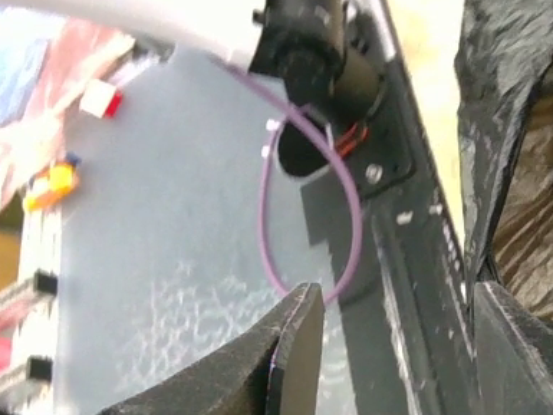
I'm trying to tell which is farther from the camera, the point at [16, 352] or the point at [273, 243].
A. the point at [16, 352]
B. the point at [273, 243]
A.

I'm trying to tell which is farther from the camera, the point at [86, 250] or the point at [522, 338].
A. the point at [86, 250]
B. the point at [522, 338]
A.

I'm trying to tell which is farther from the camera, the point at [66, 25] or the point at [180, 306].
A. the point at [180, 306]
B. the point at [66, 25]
B.

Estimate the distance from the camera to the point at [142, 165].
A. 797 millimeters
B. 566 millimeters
A.

